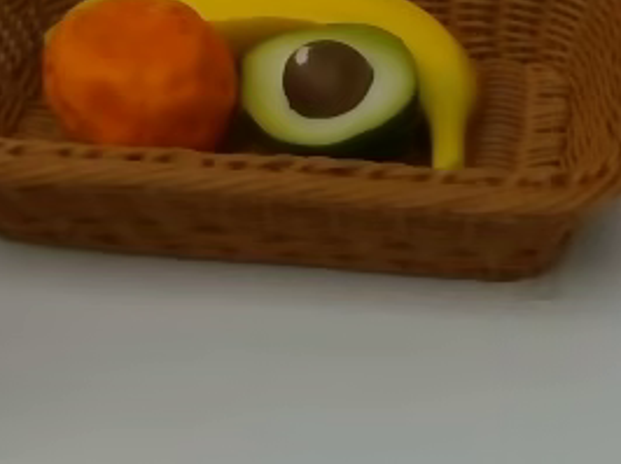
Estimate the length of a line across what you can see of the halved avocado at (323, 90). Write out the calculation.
Real size ≈ 7.3 cm
Edges: (241, 90), (416, 90)
Size in pixels = 416 − 241 = 175 px
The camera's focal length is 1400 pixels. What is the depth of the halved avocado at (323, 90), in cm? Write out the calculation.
Depth = focal length × real size / size in pixels = 1400 × 7.3 / 175 = 58.4 cm
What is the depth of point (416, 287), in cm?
56.2
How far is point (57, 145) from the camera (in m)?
0.51
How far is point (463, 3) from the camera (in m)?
0.64
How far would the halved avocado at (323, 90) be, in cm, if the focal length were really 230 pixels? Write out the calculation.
Depth = focal length × real size / size in pixels = 230 × 7.3 / 175 = 9.6 cm
